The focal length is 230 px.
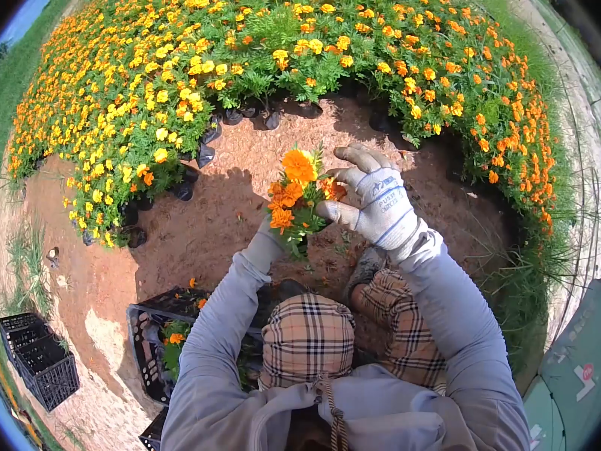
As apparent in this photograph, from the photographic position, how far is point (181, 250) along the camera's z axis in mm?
767

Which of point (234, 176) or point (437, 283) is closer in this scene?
point (437, 283)

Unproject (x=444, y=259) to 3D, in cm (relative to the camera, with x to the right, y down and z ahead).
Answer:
(17.3, 4.0, 23.8)

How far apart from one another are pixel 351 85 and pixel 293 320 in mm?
799

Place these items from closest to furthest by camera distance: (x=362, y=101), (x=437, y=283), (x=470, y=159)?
(x=437, y=283) < (x=470, y=159) < (x=362, y=101)

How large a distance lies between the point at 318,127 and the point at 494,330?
752 mm

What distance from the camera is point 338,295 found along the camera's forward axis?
741 millimetres

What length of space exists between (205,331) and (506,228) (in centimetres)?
112.7

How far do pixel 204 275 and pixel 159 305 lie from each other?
0.701 ft

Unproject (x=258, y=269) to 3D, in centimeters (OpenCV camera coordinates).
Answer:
(-6.6, 6.8, 35.4)

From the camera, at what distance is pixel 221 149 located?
0.77 m

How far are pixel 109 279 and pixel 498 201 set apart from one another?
5.962ft

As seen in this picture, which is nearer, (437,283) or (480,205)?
(437,283)

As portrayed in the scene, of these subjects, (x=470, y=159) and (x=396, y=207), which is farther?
(x=470, y=159)

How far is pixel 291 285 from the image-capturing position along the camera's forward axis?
69.4cm

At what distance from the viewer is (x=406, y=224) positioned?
0.807 ft

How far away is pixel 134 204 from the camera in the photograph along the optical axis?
70.8 cm

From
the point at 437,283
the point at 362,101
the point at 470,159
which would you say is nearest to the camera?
the point at 437,283

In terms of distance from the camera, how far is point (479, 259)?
0.73m

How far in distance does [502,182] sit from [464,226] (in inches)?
9.65

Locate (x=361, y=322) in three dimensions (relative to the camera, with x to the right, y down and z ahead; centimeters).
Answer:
(21.5, 33.9, 74.7)

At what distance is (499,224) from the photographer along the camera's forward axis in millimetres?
734

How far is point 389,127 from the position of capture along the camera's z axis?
71.6 centimetres
